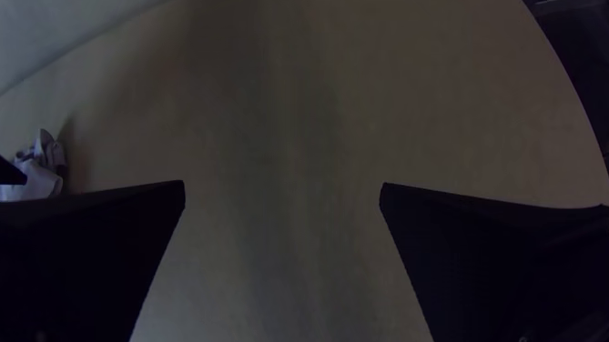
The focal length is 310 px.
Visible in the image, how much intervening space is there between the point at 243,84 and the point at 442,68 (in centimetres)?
21.9

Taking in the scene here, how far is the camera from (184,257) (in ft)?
0.980

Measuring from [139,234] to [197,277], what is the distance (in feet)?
0.787

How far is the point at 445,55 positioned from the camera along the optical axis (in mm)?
295

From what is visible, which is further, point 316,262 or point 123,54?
point 123,54

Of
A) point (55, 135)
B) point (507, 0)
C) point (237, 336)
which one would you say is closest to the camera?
point (237, 336)

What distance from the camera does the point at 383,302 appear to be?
0.255 m

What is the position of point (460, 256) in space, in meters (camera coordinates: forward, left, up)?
(0.069, -0.038, -0.022)

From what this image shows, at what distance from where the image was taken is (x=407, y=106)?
29.2 centimetres

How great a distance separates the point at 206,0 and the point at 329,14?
189 mm

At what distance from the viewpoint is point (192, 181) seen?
0.318 m

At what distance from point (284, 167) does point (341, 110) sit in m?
0.080

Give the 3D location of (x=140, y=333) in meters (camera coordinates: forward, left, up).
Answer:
(0.286, 0.176, -0.195)

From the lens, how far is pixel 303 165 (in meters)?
0.299

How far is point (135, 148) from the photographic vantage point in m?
0.345

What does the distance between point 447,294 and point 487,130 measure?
0.820 feet

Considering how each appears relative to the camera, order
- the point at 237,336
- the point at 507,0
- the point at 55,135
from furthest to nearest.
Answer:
1. the point at 55,135
2. the point at 507,0
3. the point at 237,336

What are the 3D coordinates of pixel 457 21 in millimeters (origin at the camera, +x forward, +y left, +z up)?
(300, -181, 163)

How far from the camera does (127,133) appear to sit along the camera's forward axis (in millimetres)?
353

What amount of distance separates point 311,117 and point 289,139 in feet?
0.102

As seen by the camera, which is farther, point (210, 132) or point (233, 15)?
point (233, 15)

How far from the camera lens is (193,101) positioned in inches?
13.52

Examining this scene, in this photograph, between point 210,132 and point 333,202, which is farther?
point 210,132
